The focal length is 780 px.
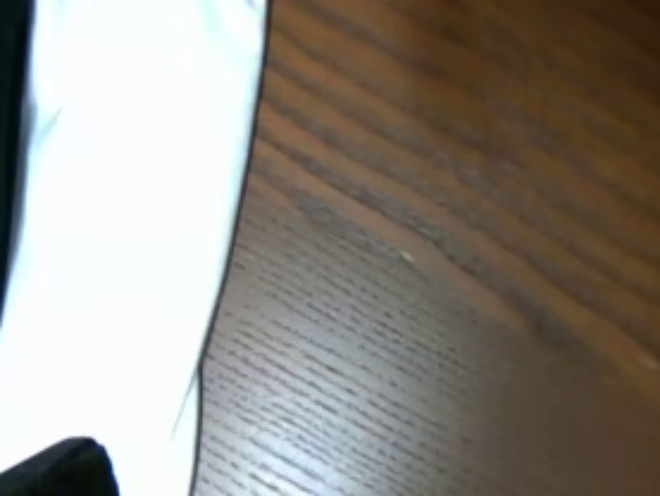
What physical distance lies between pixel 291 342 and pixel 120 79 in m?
0.09

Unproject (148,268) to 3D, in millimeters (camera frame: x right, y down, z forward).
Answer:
(-50, 5, 236)

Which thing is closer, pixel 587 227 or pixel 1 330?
pixel 587 227

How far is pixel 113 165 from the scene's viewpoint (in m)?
0.23

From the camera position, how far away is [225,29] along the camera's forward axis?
0.22 metres

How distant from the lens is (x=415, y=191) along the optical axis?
0.23 meters

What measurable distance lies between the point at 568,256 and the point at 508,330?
0.03m

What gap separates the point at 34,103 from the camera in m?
0.23

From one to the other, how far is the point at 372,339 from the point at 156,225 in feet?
0.23

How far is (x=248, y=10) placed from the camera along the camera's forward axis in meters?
0.22

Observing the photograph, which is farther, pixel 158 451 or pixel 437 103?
pixel 158 451

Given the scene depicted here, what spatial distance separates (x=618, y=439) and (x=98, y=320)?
0.519 feet

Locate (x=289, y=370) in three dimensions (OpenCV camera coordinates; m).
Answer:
(-0.011, 0.037, 0.242)

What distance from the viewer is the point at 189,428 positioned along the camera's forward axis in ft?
0.81

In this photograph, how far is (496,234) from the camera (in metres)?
0.22

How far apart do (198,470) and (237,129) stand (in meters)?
0.11

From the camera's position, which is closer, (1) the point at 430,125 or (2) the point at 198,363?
(1) the point at 430,125

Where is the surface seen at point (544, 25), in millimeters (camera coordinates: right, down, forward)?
(61, -64, 212)

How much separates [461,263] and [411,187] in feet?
0.09

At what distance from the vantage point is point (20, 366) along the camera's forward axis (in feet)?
0.81

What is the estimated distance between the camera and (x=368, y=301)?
0.769 feet
